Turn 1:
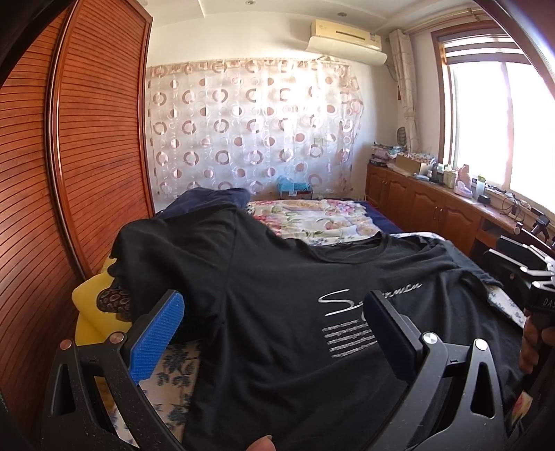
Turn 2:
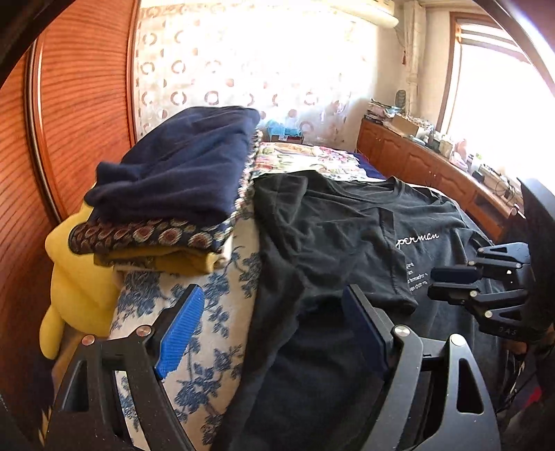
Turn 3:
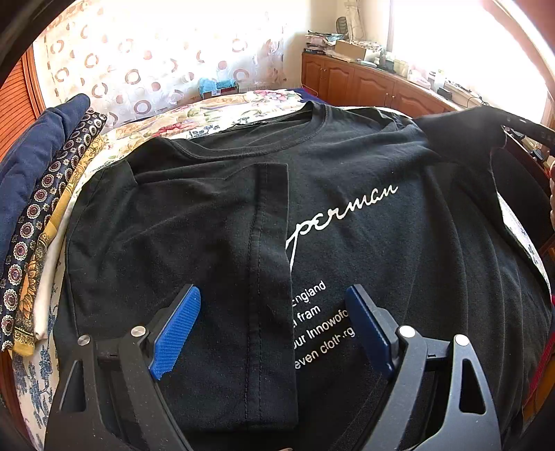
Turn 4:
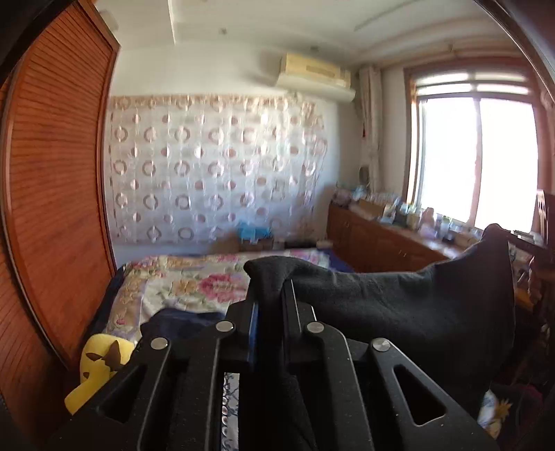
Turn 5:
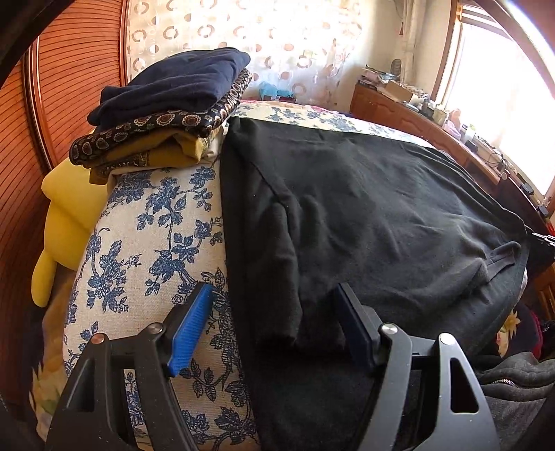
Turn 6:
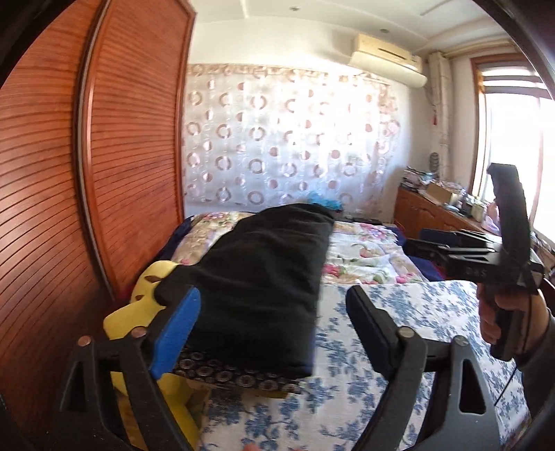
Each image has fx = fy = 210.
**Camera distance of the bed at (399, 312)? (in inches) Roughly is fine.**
13 inches

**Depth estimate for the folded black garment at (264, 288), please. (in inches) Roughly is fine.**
8 inches

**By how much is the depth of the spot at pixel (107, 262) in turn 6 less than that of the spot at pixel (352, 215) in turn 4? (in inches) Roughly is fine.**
56 inches

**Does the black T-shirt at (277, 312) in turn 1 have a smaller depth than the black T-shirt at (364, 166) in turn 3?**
no

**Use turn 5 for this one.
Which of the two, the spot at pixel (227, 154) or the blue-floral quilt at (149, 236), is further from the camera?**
the spot at pixel (227, 154)

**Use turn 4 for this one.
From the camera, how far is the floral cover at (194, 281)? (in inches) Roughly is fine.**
42 inches

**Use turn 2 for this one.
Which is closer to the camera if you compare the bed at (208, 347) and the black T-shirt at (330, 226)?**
the bed

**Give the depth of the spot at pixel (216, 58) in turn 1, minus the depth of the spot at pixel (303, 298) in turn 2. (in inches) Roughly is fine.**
49 inches

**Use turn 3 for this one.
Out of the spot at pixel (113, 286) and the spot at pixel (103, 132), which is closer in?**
the spot at pixel (113, 286)

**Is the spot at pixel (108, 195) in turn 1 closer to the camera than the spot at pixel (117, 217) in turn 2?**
no

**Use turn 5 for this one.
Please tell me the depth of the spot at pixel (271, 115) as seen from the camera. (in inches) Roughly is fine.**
13 inches

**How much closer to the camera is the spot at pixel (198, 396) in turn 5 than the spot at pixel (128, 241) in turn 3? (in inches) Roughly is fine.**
2 inches

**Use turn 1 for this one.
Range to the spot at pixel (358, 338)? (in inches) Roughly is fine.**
8 inches

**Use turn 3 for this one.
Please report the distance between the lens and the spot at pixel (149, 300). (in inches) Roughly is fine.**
4 inches

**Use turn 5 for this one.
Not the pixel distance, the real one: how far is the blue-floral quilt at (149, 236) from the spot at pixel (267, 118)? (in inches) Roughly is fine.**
10 inches

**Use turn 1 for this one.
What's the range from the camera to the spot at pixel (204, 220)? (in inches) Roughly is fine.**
10 inches

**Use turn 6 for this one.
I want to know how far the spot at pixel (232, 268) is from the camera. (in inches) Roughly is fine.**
10 inches

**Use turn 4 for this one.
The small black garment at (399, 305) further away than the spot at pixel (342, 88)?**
no

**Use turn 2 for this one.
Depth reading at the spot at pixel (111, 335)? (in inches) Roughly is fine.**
5 inches

